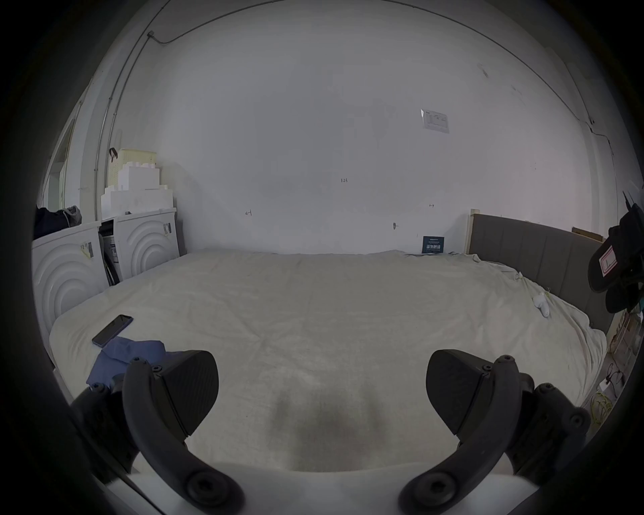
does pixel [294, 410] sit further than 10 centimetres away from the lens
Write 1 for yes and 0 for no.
1

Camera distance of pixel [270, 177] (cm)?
114.1 centimetres

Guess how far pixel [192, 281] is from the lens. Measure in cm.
67.5 centimetres

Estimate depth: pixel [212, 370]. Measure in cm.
7.2 centimetres

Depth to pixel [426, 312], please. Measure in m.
0.487 metres

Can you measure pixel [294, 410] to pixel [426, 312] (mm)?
437 millimetres

